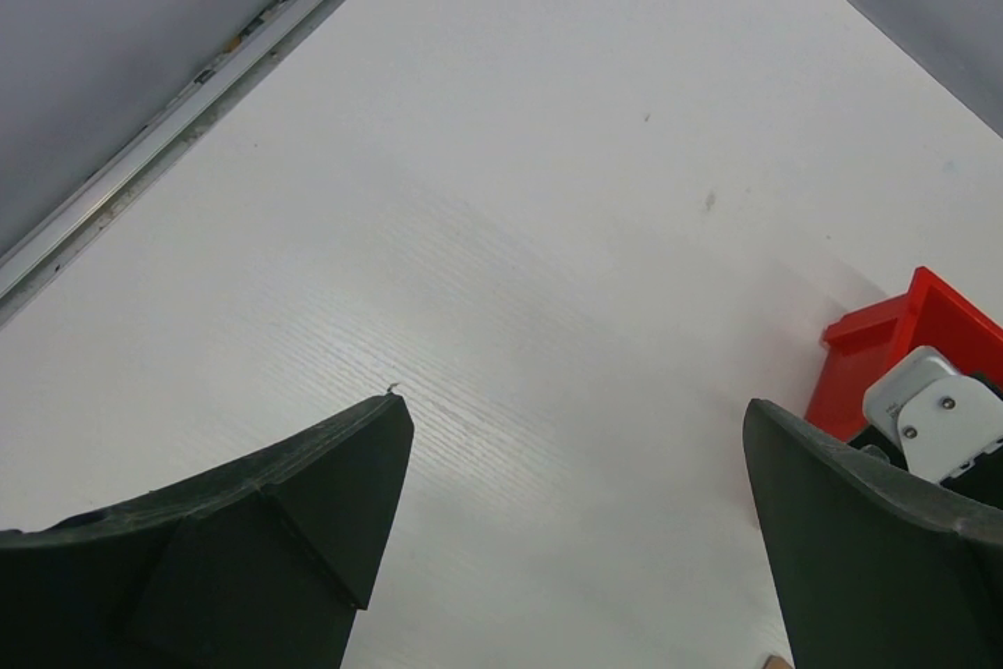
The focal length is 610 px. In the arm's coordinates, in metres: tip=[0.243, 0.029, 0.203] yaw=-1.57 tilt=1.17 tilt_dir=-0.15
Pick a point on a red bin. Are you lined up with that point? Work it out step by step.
Red bin: at (928, 315)
Spot straight below the gripper: (466, 457)
Offset right in the picture ~ 0.286 m
Offset up in the picture ~ 0.096 m
Picture right, in the arm's axes = (cos(yaw), sin(yaw)) = (cos(-1.57), sin(-1.57)) = (0.001, -1.000)
Picture up, in the arm's axes = (-sin(yaw), cos(yaw)) = (1.000, 0.001)
Move = offset right * picture right + offset up * picture up = 0.286 * (0.001, -1.000) + 0.096 * (1.000, 0.001) = (0.096, -0.286) m
Goal = tip + move = (0.243, 0.029) + (0.096, -0.286) = (0.339, -0.257) m
Distance to move = sqrt(0.096**2 + (-0.286)**2) = 0.302 m
Lined up (within 0.02 m)? 0.302 >= 0.02, so no
